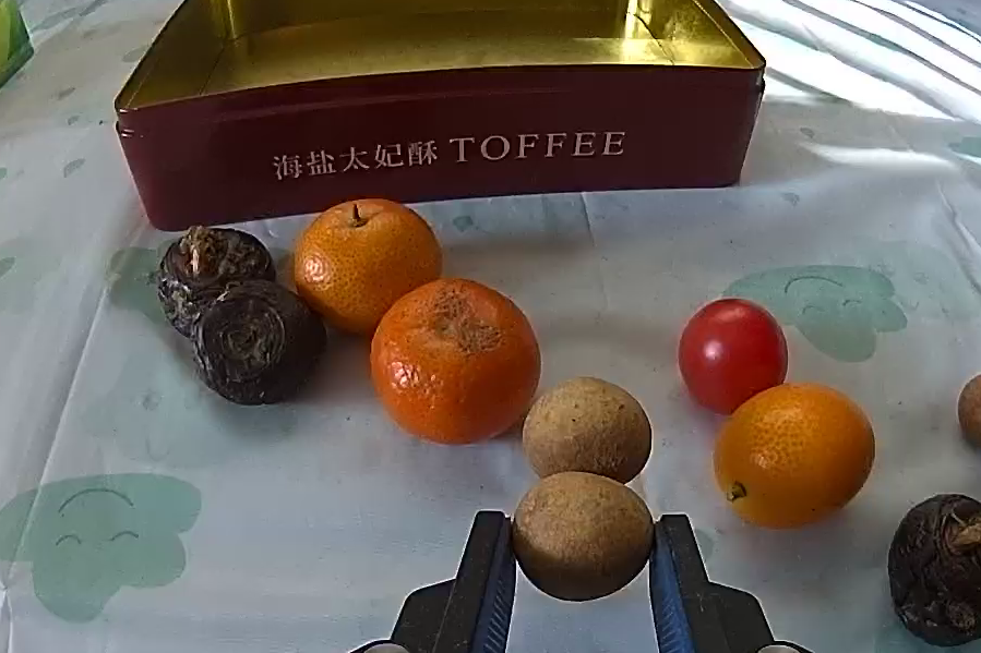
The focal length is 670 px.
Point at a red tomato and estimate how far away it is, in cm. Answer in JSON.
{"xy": [729, 350], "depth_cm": 16.8}
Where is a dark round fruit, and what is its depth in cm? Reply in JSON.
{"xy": [954, 552], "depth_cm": 13.7}
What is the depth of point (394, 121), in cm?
20.3
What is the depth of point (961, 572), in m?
0.135
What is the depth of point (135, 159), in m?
0.188
